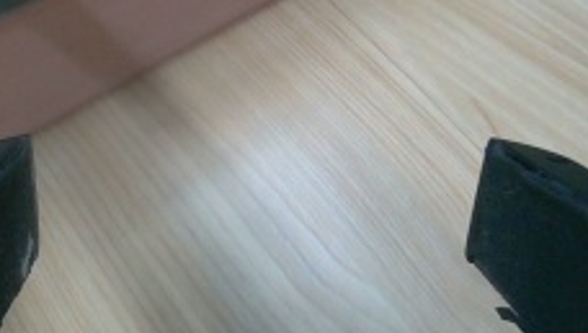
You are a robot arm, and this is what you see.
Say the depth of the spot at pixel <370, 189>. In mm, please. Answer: 234 mm
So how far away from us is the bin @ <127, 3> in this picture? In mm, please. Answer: 214 mm
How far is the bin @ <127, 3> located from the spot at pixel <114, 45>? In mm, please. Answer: 21 mm
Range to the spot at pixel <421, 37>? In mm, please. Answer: 282 mm
